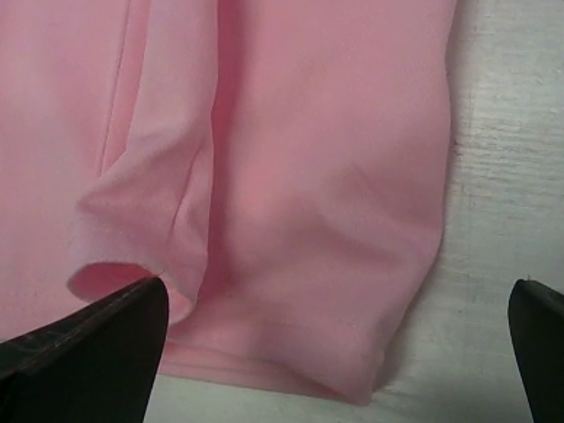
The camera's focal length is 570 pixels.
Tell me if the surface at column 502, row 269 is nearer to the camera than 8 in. yes
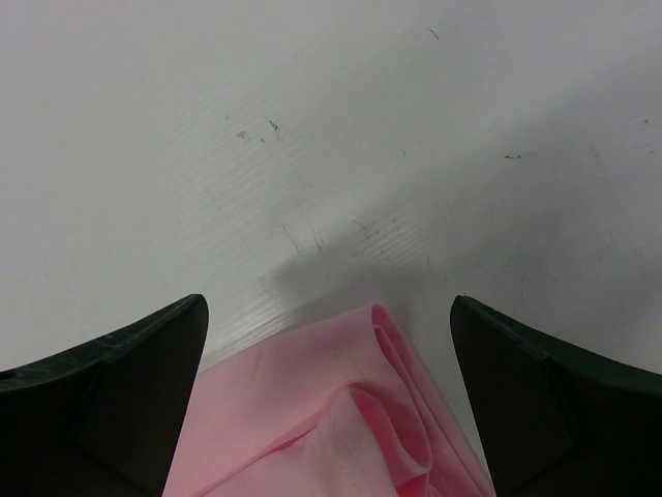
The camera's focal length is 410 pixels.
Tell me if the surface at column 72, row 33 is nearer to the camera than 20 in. yes
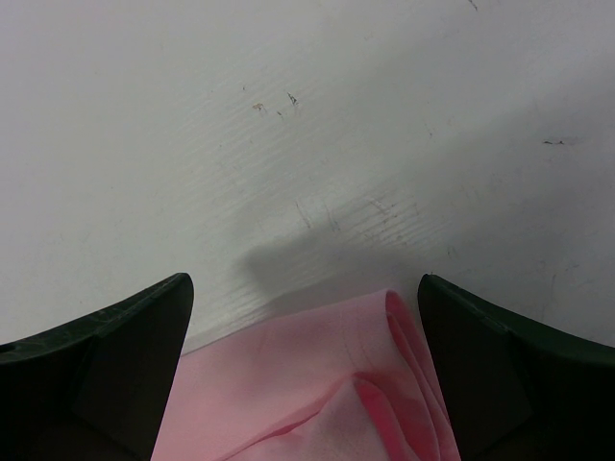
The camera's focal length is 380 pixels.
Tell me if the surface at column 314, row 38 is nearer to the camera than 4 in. no
